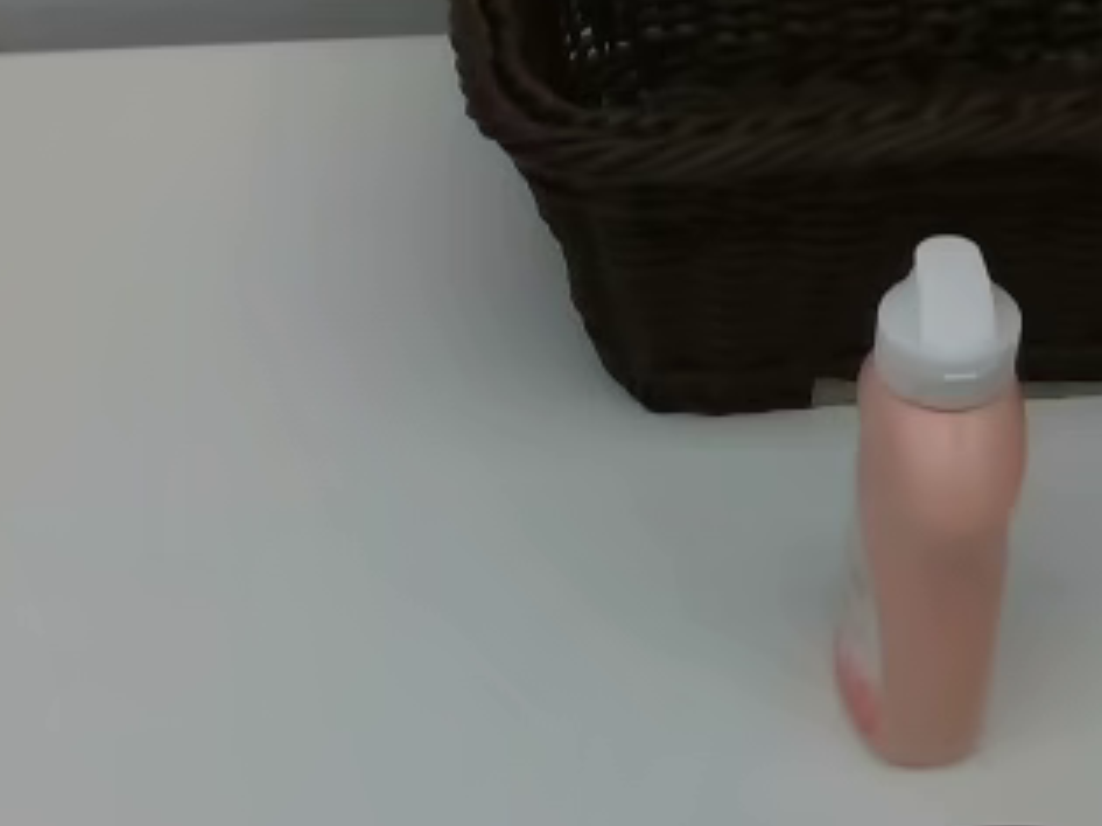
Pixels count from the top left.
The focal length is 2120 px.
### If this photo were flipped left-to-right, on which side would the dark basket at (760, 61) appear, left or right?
left

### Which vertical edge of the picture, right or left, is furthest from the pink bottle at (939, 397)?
left

